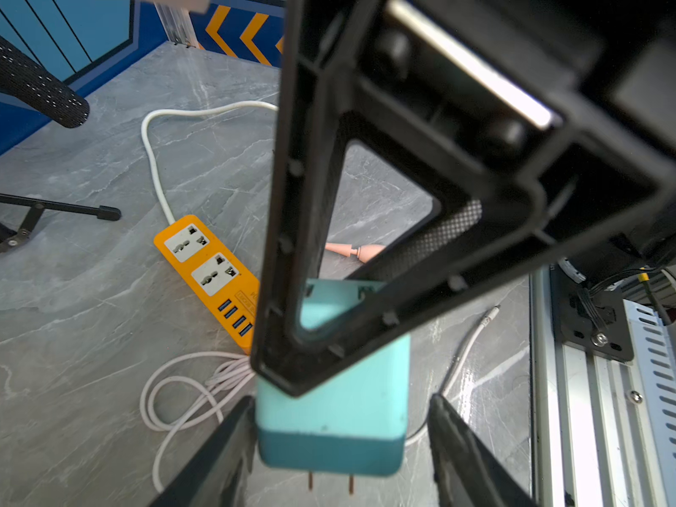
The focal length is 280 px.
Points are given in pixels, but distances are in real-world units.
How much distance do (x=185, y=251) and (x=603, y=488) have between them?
420mm

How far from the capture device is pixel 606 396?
0.869 ft

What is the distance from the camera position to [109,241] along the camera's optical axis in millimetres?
333

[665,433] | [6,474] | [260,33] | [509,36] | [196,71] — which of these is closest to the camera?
[509,36]

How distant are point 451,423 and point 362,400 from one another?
36 mm

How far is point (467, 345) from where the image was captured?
276mm

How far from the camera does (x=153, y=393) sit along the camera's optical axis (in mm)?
248

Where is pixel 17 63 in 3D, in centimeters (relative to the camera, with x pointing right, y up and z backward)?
(-30.4, 16.9, -27.2)

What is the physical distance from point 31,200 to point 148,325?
16.7 cm

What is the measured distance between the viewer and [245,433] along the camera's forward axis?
8.7 centimetres

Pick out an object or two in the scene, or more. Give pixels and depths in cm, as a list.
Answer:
- power strip [205, 272]: 28.2 cm

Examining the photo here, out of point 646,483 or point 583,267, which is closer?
point 646,483

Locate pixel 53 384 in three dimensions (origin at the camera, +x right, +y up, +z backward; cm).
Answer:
(-25.2, -10.9, -25.9)

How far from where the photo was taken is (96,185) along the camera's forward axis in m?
0.376

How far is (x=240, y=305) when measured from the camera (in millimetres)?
267

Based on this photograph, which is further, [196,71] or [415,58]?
[196,71]

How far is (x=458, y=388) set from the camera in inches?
10.41

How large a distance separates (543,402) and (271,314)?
0.308m
